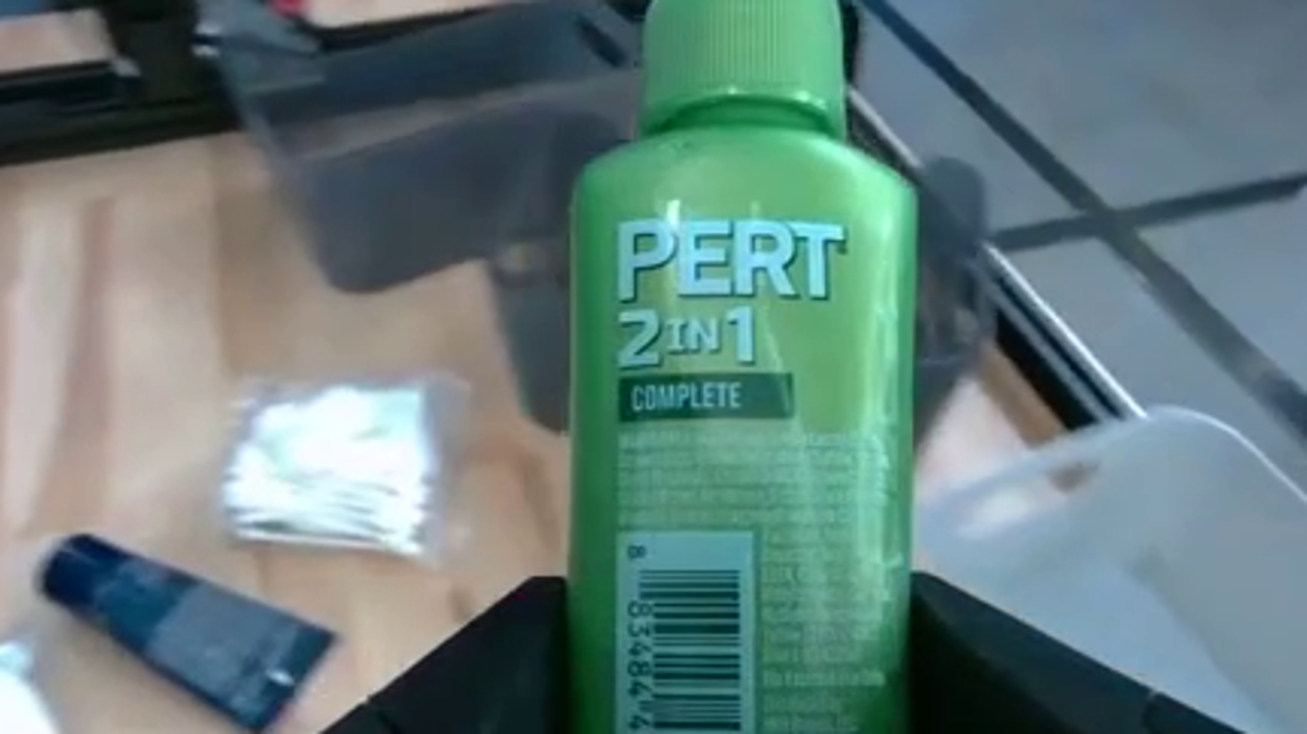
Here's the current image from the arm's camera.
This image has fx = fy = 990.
**Question:** Can you tell whether the white packet at (338, 465) is broader than 21 cm? Return a boolean.
**Answer:** False

